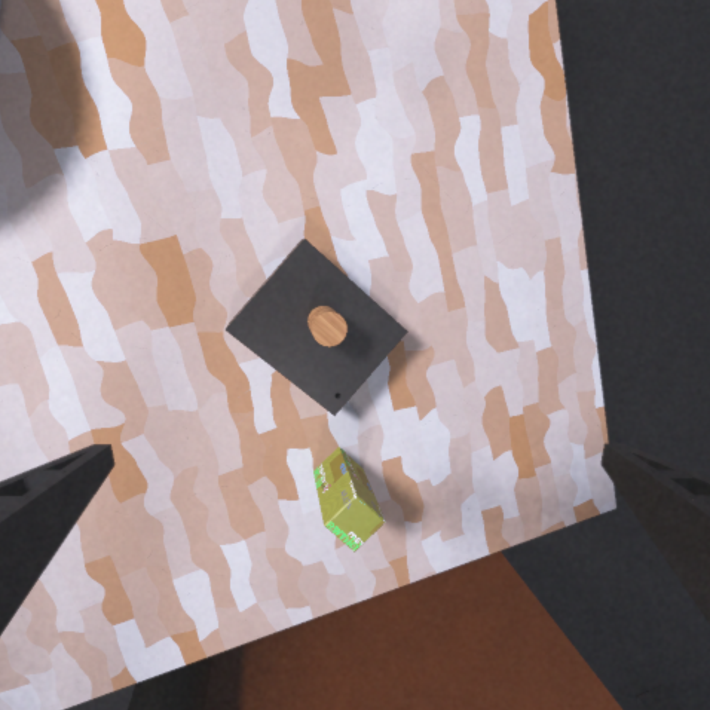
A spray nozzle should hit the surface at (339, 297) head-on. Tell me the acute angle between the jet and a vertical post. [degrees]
0°.
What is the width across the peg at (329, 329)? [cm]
2 cm.
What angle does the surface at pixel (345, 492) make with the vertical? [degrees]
0°.
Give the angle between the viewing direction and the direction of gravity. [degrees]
17°.
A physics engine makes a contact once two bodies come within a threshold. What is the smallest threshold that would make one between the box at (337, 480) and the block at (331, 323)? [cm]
3 cm.
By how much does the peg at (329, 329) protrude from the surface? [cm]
3 cm.
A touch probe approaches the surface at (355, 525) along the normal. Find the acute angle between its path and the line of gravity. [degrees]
0°.
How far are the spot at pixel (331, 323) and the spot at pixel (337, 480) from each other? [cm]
11 cm.
